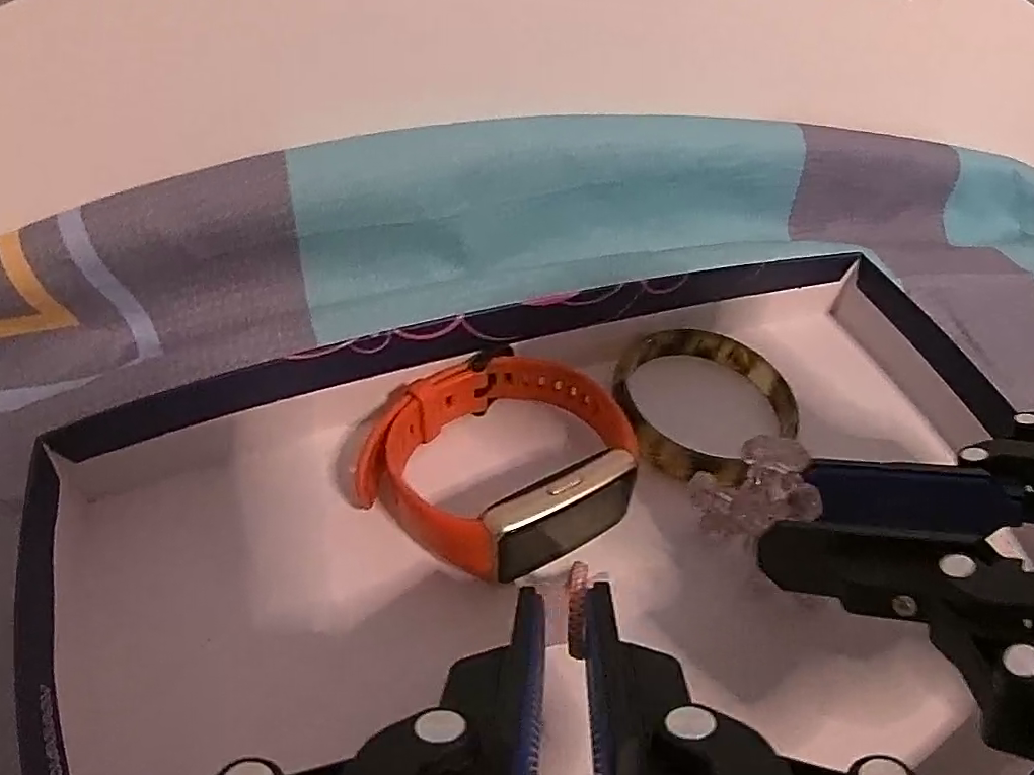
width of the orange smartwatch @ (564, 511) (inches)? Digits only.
2.7
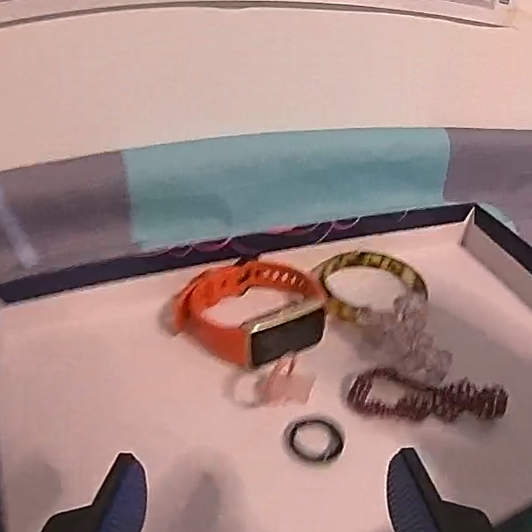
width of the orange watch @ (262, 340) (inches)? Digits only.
2.8
